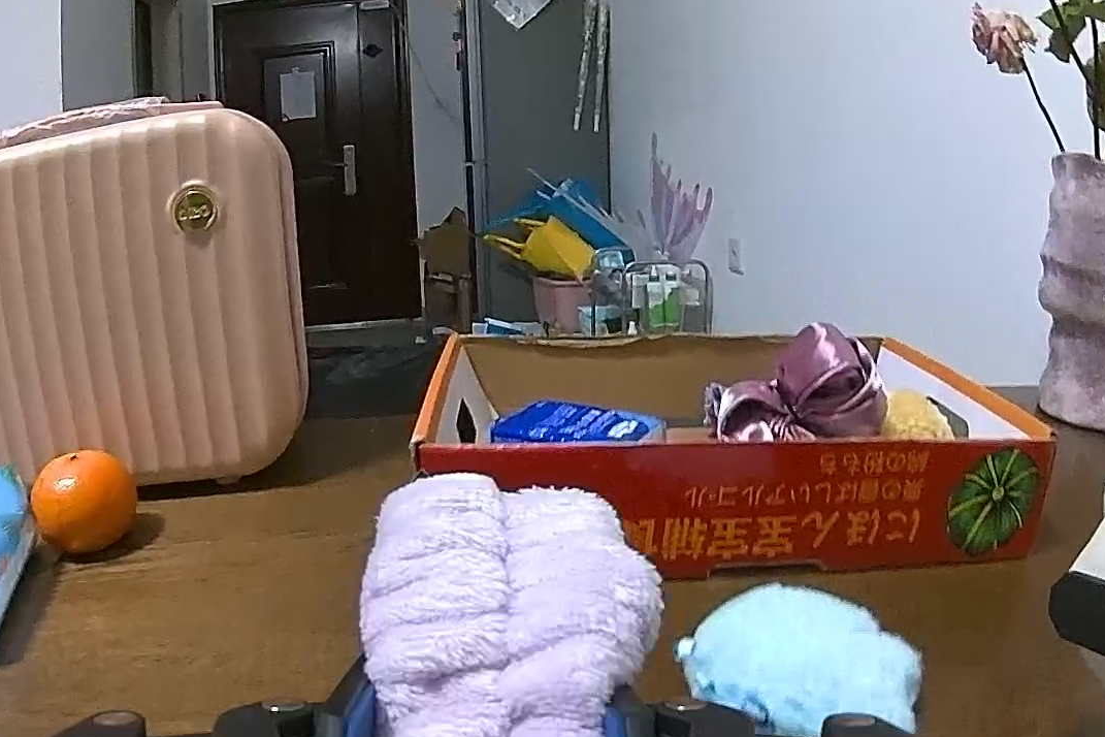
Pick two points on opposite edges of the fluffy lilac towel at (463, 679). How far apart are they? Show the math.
True size ≈ 4.4 cm
Edge pixels: (366, 675), (624, 686)
Size in the image = sqrt((624 - 366)^2 + (686 - 675)^2) = 258 px
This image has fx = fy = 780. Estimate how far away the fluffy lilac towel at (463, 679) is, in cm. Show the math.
Depth = focal length * true size / size in the image = 780 * 4.4 / 258 = 13.3 cm
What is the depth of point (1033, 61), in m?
0.712
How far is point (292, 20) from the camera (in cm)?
392.2
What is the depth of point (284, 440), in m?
0.470
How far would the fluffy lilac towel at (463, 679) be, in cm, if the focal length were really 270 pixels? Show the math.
Depth = focal length * true size / size in the image = 270 * 4.4 / 258 = 4.6 cm
